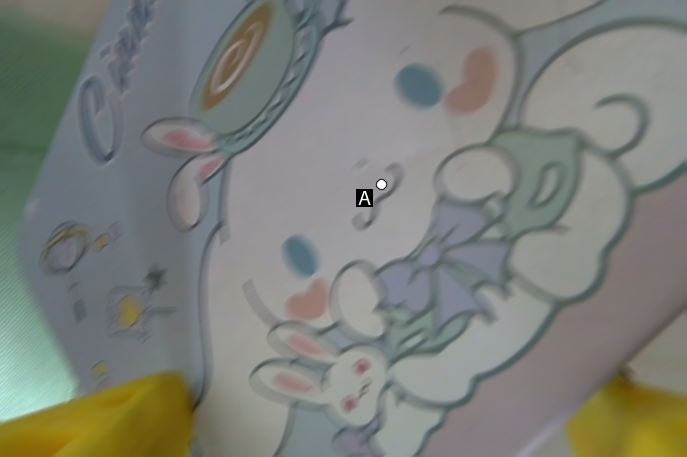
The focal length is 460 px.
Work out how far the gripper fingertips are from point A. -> Distance from the claw tips to point A is estimated at 1.9 inches.
